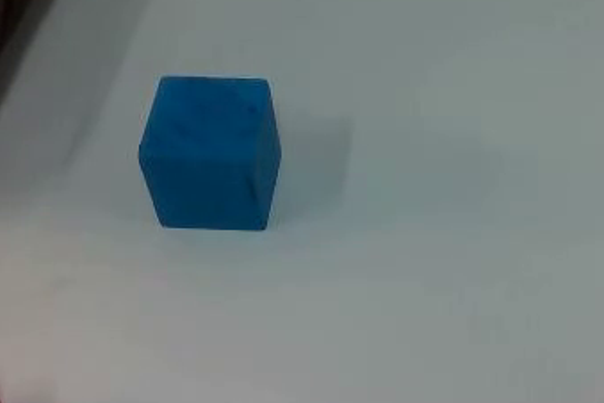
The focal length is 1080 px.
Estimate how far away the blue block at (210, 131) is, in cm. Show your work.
Actual size ≈ 6.7 cm
Endpoints: (207, 227), (212, 79)
Size in pixels = sqrt((212 - 207)^2 + (227 - 79)^2) = 148 px
Distance from the camera = focal length * actual size / size in pixels = 1080 * 6.7 / 148 = 48.9 cm
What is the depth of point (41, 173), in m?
0.522
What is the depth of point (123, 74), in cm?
56.7
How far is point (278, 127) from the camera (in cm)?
54.1
